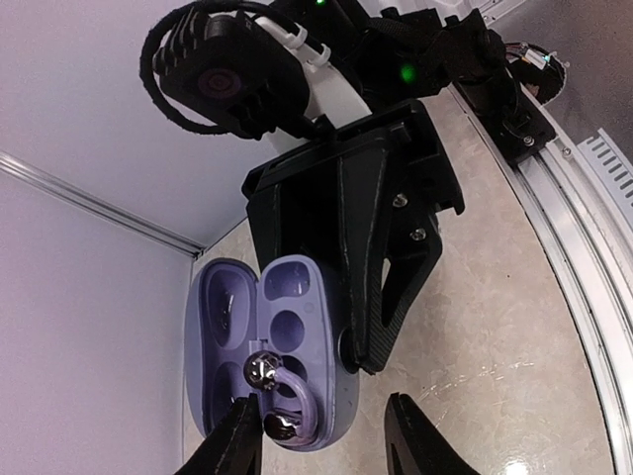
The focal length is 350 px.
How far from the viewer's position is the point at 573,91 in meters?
0.31

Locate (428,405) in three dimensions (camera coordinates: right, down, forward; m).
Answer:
(0.113, 0.170, 0.316)

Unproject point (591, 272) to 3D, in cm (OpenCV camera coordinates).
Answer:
(24.9, 3.1, 24.8)

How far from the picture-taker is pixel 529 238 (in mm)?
307

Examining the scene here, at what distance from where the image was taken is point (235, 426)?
7.7cm

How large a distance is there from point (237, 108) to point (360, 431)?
1.197ft

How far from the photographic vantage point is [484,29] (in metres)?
0.28

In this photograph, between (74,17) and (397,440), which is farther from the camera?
(74,17)

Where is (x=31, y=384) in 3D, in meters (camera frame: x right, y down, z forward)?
(-0.534, 0.272, 0.457)

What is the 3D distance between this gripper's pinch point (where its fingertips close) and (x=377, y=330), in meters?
0.03

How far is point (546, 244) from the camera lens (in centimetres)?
29.2

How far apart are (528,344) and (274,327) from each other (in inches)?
10.79

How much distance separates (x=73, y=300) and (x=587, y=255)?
84.8 centimetres

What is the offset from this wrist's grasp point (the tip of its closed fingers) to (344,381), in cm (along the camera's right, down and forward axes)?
(0.7, -0.9, 0.2)

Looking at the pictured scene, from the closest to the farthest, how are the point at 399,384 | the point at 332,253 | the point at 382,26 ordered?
the point at 332,253 → the point at 382,26 → the point at 399,384

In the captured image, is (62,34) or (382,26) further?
(62,34)

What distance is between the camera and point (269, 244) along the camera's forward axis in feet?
0.45

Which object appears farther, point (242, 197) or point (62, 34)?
point (242, 197)

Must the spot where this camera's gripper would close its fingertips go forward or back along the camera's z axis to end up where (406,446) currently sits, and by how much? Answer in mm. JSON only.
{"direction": "back", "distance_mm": 23}

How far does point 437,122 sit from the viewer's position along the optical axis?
1.484ft

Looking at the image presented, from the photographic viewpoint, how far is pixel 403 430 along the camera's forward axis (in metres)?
0.07

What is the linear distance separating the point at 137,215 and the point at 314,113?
78.8 centimetres

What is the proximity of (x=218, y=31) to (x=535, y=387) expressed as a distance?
1.103ft

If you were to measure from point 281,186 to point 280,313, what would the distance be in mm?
65

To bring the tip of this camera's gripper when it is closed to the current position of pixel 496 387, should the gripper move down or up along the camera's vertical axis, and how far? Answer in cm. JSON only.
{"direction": "down", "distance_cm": 8.8}

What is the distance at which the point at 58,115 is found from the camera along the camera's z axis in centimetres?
54.0

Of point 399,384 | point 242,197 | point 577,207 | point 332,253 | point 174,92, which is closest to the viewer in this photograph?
point 174,92
